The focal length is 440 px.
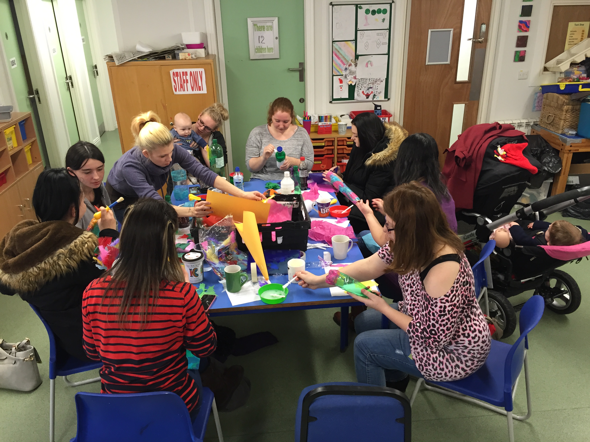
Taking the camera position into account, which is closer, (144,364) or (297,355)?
(144,364)

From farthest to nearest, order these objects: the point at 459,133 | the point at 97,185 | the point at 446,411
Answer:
the point at 459,133
the point at 97,185
the point at 446,411

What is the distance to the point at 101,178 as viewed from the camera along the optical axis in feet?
9.12

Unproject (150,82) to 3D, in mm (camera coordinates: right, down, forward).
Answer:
(-1516, -1453, 4570)

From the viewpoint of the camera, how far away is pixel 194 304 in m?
1.57

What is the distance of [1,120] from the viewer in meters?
3.89

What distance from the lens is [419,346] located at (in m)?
1.84

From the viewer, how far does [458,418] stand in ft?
7.51

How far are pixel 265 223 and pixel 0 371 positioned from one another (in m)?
1.72

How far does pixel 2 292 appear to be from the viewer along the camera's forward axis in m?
1.92

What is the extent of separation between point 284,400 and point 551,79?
5022 millimetres

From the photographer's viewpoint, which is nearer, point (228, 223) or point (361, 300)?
point (361, 300)

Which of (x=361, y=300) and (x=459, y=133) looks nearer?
(x=361, y=300)

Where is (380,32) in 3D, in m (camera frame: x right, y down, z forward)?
(0.99, -2.18, 5.05)

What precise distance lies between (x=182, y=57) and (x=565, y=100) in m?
4.07

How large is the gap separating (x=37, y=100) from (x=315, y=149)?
356 cm

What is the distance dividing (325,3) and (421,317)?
14.0 ft

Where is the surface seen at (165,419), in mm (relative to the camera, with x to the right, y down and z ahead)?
(-425, 651, 1432)

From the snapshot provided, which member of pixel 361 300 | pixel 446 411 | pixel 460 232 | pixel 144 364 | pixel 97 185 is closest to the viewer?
pixel 144 364

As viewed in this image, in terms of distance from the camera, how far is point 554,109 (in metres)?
4.82

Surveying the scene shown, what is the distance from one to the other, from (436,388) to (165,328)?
1.66 m

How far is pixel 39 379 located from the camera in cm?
255

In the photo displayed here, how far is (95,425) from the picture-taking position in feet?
4.65
